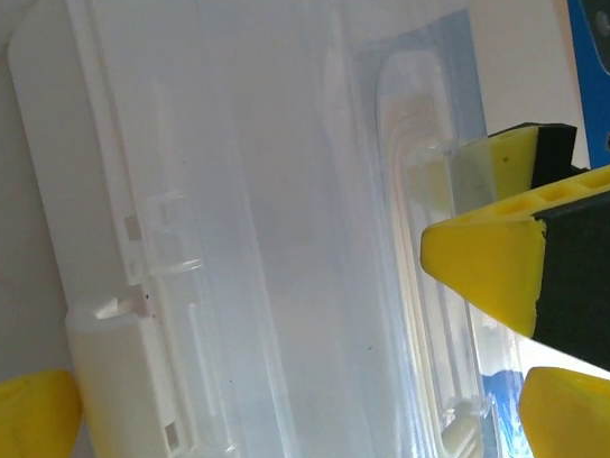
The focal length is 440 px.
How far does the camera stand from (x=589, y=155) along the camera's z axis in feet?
1.889

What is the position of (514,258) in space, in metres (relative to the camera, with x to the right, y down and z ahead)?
(0.060, 0.008, 0.127)

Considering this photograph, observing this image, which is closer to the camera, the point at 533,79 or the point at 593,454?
the point at 593,454

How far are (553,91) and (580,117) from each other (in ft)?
0.155

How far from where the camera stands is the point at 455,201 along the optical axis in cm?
21.3

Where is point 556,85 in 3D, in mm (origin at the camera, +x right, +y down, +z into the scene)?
(326, -185, 576)

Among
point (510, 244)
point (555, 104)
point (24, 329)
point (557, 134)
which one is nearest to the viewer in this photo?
point (510, 244)

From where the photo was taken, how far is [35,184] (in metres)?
0.166

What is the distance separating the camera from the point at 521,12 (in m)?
0.578

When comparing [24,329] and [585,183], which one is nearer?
[585,183]

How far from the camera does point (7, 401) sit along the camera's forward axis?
0.250 ft

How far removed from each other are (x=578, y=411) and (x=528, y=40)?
625 millimetres

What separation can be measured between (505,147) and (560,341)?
0.110 m

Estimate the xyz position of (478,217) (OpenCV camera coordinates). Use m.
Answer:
(0.054, -0.004, 0.138)

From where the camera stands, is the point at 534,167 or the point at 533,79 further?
the point at 533,79

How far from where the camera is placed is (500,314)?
0.444 ft

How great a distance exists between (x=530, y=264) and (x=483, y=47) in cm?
58.1

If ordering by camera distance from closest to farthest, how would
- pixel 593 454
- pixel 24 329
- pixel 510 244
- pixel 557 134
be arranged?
1. pixel 593 454
2. pixel 510 244
3. pixel 24 329
4. pixel 557 134

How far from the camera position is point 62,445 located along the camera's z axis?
89 mm

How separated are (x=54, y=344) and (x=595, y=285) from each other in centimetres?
18.4

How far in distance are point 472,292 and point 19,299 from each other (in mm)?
159

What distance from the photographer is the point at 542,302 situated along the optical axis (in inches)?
5.03

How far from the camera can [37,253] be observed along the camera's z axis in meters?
0.164
